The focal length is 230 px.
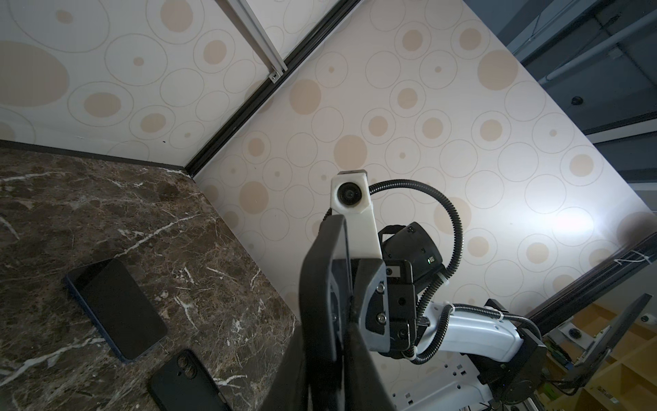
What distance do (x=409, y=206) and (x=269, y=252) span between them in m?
0.48

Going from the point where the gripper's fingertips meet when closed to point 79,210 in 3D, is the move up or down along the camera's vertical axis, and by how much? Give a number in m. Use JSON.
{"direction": "up", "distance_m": 0.043}

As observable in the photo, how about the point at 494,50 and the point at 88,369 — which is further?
the point at 494,50

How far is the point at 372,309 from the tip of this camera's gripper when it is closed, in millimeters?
104

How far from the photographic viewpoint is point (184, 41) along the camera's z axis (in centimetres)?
47.0

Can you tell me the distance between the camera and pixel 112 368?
29.3cm

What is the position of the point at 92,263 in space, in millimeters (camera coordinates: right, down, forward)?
(-348, 81, 342)

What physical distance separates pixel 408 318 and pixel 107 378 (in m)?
0.37

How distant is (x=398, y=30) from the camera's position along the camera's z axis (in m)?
0.69

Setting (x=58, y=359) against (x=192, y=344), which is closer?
(x=58, y=359)

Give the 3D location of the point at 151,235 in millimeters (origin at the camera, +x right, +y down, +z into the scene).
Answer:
(-356, 57, 470)

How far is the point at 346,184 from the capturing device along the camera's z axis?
0.21 metres

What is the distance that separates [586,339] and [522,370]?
46.6cm

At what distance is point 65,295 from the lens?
0.30 metres

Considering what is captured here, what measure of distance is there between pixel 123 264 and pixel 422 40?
88.4 cm

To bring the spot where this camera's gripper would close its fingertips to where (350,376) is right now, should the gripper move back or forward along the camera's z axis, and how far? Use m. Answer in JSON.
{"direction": "back", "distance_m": 0.025}

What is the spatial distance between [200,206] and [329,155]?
41.0cm

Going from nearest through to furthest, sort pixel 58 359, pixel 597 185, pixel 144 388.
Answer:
pixel 58 359
pixel 144 388
pixel 597 185

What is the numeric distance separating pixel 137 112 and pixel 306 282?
64.8cm

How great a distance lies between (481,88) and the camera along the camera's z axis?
2.166ft

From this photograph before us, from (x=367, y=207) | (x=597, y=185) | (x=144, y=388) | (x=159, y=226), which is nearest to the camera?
(x=367, y=207)

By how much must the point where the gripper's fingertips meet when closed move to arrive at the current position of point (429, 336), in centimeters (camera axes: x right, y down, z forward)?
(14.4, 11.7, 22.2)

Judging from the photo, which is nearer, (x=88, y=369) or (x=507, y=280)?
(x=88, y=369)

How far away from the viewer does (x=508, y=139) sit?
0.66 metres

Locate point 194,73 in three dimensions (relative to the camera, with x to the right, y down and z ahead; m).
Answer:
(-0.309, -0.292, 0.542)

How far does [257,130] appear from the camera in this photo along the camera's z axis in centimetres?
76.7

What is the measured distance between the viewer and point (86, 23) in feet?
1.16
